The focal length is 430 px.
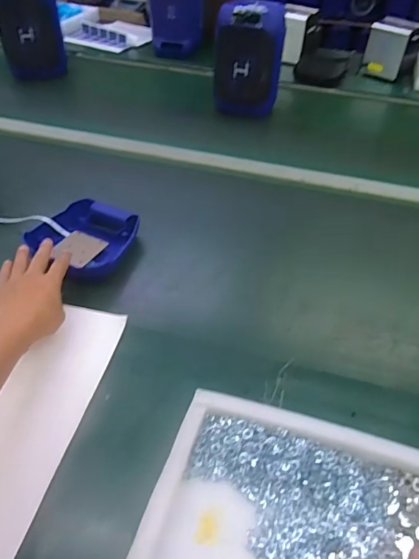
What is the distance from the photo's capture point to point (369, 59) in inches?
53.76

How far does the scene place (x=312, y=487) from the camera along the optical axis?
46.0 cm

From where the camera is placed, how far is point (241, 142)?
1.37 meters

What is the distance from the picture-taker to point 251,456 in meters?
0.48

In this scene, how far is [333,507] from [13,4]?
136.7 centimetres

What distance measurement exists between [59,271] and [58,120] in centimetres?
84.5

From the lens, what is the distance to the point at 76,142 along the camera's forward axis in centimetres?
110.2

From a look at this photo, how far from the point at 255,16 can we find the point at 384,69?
0.55 meters

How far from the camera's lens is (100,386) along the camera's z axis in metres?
0.57

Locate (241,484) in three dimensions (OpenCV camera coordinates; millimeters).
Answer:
(35, 228, 468)

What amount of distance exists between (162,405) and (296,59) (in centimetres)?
126.4

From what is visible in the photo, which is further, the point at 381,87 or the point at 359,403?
the point at 381,87

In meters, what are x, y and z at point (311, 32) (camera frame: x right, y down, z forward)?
(0.330, -0.794, 1.388)

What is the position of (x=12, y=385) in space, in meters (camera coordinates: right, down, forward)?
(-0.248, 0.133, 0.536)

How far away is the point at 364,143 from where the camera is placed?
1.39m

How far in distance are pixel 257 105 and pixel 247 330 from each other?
74.3 centimetres

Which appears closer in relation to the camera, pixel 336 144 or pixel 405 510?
pixel 405 510

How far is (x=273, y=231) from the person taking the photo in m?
0.89

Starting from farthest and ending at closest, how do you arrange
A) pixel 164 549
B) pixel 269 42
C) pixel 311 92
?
pixel 311 92, pixel 269 42, pixel 164 549

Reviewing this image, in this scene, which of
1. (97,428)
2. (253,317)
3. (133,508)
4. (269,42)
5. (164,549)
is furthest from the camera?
(269,42)

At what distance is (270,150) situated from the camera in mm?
1386

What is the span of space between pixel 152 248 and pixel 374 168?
935 millimetres

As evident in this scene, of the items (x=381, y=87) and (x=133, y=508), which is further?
(x=381, y=87)
